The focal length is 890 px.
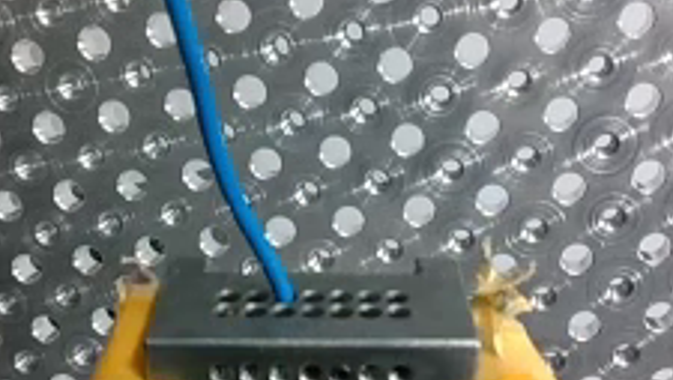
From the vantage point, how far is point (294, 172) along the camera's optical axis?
0.25m

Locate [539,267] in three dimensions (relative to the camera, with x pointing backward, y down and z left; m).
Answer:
(-0.248, 0.022, -0.056)

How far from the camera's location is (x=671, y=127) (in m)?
0.23

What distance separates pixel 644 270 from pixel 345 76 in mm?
96

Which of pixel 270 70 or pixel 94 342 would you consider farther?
pixel 94 342

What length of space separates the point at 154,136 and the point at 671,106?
0.14m

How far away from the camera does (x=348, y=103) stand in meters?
0.24

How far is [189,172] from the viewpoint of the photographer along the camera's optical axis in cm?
25.5

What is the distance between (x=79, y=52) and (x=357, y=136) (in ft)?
0.26

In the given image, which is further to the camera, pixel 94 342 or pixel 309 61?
pixel 94 342

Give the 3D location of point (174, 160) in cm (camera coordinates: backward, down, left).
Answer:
(-25.4, -0.8, 4.6)

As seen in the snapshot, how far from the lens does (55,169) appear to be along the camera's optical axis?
0.851 ft

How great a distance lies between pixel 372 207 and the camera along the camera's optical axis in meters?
0.25

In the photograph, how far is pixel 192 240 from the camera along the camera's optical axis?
0.26m

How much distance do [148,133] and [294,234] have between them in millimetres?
50

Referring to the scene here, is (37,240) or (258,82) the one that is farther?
(37,240)

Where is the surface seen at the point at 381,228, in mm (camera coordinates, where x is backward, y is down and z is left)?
(-251, 11, -13)

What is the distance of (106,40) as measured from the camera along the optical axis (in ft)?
0.81

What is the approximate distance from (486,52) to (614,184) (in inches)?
1.92

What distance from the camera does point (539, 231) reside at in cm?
24.6

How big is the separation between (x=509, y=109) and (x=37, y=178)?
136mm
